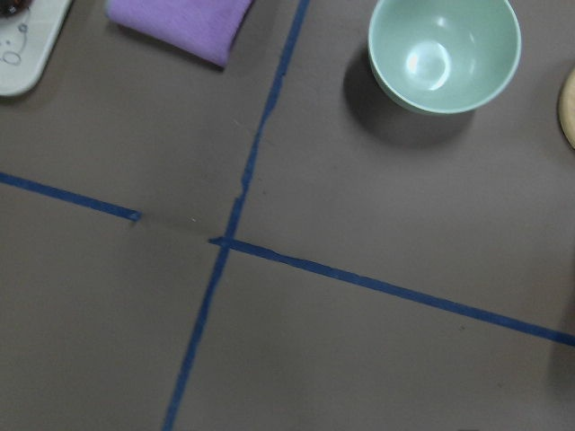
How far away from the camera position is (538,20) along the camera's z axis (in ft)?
1.400

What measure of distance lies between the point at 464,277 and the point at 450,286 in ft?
0.056

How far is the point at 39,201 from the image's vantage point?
405mm

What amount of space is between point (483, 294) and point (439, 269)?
48mm

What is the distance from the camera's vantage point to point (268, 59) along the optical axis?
419mm

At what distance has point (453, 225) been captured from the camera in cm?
40.8

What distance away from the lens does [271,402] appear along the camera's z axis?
1.286 ft

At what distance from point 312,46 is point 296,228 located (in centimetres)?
18.6

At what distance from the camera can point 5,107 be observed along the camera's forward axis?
412mm

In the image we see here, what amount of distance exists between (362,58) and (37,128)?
332 mm

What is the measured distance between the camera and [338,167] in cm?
41.1

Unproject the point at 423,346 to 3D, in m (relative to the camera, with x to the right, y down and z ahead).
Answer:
(0.130, 0.127, 0.399)

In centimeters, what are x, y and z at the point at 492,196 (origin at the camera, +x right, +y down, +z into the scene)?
(20.2, -1.8, 41.1)

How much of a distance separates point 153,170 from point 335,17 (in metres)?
0.240

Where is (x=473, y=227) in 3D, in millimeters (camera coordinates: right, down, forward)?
(182, 13, 408)

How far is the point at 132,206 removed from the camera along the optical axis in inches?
15.95

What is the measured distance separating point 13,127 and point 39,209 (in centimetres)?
8.8

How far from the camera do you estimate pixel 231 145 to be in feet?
1.349
